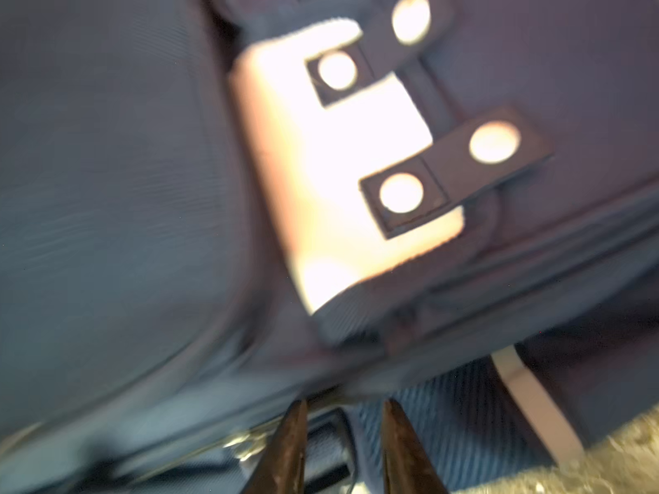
Would you say the surface at (324, 118) sits under 6cm away from the camera? (Y/N)
N.
how about the surface at (428, 404), is it farther than 5.5cm from the camera
(Y/N)
Y.
closer to camera: the surface at (400, 467) or the surface at (32, 187)?
The surface at (400, 467).
distance from camera to the surface at (623, 152)?
8.7cm.
Checking: how far is the surface at (290, 175) from my camera right now?
10.4cm.
